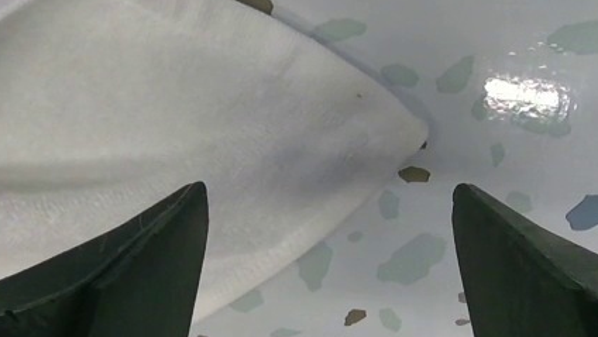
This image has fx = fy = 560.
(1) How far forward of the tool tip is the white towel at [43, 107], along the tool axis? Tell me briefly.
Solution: About 2 in along the axis.
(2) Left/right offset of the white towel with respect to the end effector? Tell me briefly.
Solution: 4 in to the left or so.
